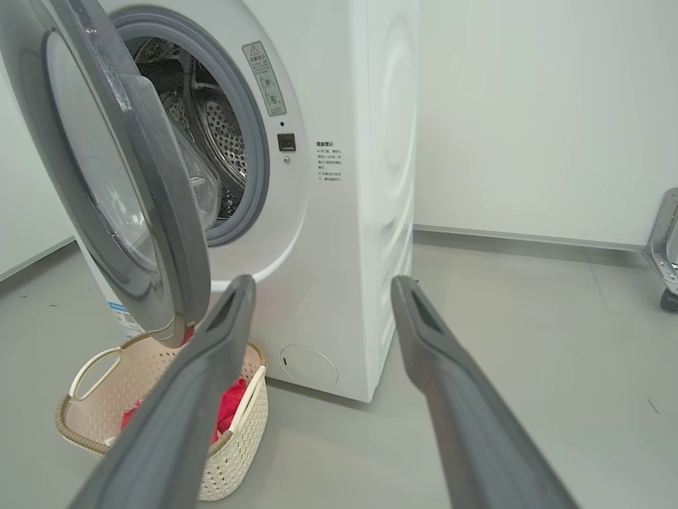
Tell me which of point (264, 85) and point (18, 139) sits nearer to the lens.
point (264, 85)
Let me check the distance from point (296, 182) to point (18, 139). Report lengths in centimeters.
107.8
What's the distance between point (338, 392) and point (532, 213)? Report lengths in centimeters.
65.2
Compute the depth of point (629, 271) in camera coordinates. Report lengths in centimeters.
88.8
Camera distance of point (532, 213)? Report lengths in centimeters.
88.7
Find the depth of point (296, 182). Report lengths in centimeters.
43.5
